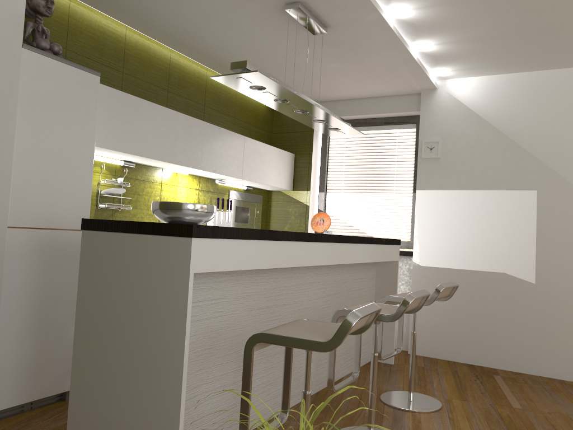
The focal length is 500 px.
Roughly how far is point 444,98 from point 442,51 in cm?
79

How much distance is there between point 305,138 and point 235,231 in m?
3.72

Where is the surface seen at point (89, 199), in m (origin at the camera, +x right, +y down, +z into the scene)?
(-1.26, -0.10, 3.16)

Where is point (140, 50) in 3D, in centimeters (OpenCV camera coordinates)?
(-121, -136, 412)

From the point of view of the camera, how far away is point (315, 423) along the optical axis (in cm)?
297

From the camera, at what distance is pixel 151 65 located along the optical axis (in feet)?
13.9

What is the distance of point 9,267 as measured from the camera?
8.93 ft

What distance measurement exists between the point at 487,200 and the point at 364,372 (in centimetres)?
200

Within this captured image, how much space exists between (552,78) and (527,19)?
118cm

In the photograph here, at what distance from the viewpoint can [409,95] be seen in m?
5.24

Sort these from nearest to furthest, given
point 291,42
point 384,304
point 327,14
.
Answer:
point 384,304 < point 327,14 < point 291,42

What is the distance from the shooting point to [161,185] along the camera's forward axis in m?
4.40

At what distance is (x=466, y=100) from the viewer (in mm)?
4843

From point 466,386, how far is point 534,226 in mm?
1599

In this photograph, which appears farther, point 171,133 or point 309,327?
point 171,133

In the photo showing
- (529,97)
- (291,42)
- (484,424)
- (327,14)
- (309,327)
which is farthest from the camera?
(529,97)

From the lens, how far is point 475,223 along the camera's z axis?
4732mm

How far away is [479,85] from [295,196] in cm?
228

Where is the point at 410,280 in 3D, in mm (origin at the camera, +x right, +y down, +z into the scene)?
(1277, 677, 5112)

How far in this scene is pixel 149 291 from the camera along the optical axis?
2073 millimetres

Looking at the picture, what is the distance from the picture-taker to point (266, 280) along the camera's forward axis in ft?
9.48

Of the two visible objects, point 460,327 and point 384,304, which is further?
point 460,327

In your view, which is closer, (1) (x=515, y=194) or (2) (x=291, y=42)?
(2) (x=291, y=42)
